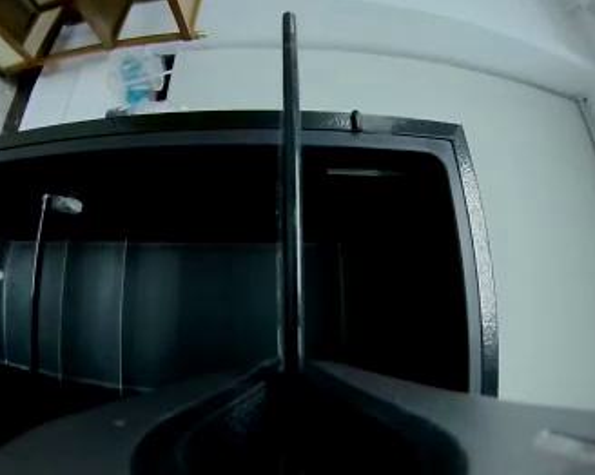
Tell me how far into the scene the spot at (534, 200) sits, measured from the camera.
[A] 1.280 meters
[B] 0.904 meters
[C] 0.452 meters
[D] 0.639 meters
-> B
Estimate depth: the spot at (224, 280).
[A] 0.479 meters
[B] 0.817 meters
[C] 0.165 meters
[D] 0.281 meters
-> A
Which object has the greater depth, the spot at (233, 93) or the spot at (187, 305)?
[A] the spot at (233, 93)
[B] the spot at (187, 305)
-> A
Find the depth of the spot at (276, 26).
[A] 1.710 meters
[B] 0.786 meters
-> B
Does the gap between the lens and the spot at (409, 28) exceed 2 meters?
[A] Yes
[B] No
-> B
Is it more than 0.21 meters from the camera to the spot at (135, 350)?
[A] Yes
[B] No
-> A
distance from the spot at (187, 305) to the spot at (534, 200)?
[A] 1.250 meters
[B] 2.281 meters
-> A
